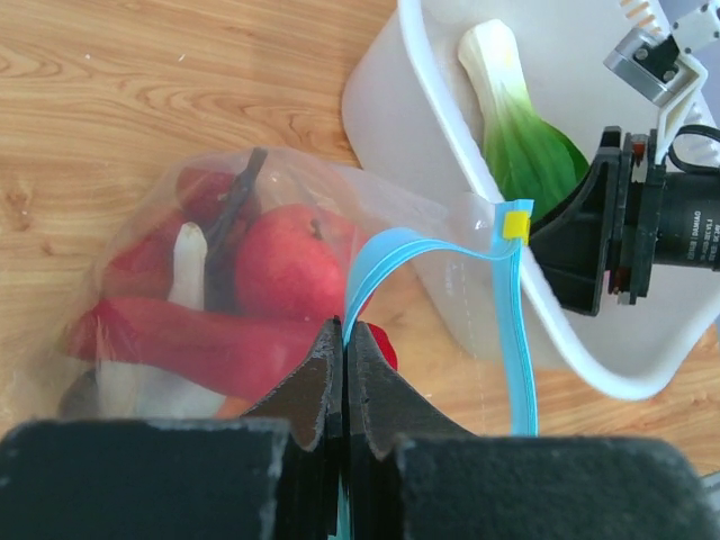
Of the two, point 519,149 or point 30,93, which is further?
point 519,149

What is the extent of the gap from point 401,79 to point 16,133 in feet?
0.819

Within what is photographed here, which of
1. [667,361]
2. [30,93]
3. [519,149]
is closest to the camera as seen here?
[30,93]

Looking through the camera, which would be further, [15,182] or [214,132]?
[214,132]

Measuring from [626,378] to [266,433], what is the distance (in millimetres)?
356

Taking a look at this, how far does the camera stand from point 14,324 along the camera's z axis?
0.937 feet

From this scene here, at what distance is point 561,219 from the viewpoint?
11.75 inches

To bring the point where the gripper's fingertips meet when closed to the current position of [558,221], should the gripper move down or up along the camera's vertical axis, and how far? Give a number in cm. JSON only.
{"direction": "up", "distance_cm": 4.9}

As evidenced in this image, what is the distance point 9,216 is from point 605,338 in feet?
1.432

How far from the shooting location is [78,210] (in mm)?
313

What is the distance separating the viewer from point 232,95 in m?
0.379

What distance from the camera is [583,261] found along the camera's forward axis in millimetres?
303

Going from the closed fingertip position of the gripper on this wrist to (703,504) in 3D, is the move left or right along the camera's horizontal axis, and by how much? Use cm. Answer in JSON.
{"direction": "right", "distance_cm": 2.7}

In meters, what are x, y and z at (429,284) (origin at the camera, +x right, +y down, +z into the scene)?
(0.060, 0.012, 0.428)

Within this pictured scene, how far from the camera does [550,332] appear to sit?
30.0 cm

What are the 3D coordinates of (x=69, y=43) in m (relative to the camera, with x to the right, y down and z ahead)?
(-0.200, -0.156, 0.328)

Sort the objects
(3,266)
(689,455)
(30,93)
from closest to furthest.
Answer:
(3,266)
(30,93)
(689,455)

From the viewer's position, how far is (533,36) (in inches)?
18.20

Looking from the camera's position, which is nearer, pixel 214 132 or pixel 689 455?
pixel 214 132

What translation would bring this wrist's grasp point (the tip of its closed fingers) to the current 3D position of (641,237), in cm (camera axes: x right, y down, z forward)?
(16.4, -3.7, 12.8)

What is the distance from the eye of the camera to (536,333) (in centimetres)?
31.5

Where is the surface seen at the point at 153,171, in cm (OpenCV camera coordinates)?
(-14.6, -7.0, 34.0)

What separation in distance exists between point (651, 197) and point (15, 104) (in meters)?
0.390

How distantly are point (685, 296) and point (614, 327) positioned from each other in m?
0.060

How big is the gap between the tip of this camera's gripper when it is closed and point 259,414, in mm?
69

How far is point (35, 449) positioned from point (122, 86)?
0.370 meters

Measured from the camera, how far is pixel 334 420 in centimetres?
7.8
